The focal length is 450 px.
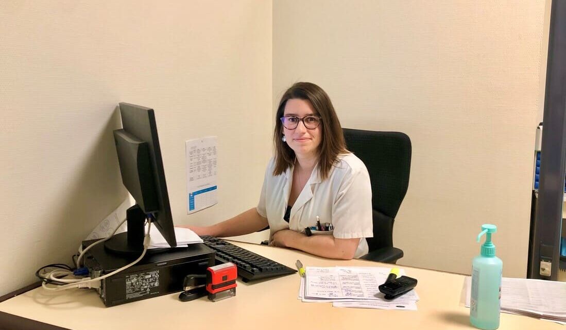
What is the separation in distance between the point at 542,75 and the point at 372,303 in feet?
5.51

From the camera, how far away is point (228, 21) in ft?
6.95

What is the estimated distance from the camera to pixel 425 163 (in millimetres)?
2359

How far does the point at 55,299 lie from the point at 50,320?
0.43ft

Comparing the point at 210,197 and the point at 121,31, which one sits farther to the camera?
the point at 210,197

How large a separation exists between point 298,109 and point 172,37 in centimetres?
56

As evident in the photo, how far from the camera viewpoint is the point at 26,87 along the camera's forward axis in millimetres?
1226

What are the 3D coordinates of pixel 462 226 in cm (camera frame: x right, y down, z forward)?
(93, 32, 233)

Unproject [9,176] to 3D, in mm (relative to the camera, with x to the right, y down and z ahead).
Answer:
(-733, 30, 1202)

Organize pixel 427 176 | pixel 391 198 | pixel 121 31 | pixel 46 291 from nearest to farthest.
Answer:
pixel 46 291 < pixel 121 31 < pixel 391 198 < pixel 427 176

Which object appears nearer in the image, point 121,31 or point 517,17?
point 121,31

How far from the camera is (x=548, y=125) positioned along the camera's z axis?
2.08 meters

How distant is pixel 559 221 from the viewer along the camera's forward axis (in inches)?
82.8

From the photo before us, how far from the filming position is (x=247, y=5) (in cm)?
229

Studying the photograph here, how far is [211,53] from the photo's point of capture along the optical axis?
6.57 feet

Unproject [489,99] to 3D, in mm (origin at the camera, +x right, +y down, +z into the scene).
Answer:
(1005, -320, 2188)

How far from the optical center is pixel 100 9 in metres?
1.42

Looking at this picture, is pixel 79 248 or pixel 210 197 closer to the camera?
pixel 79 248

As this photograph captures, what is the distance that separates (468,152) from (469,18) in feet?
2.14

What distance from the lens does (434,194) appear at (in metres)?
2.36

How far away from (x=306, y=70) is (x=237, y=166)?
73 centimetres

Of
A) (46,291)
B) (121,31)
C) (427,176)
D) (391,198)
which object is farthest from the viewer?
(427,176)

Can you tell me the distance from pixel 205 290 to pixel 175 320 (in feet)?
0.55
